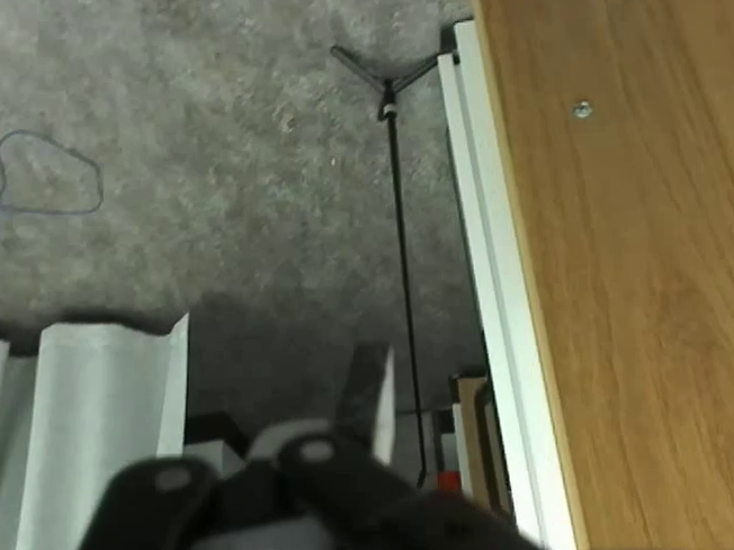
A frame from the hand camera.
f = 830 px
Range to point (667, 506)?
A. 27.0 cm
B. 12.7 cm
A. 27.0 cm

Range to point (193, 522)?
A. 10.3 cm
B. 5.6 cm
A. 10.3 cm

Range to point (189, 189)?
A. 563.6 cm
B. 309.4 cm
B. 309.4 cm

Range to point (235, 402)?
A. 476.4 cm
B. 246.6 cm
A. 476.4 cm

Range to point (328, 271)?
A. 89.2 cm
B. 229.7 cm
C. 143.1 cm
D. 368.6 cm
D. 368.6 cm

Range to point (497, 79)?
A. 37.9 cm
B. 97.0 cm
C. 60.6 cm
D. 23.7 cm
A. 37.9 cm

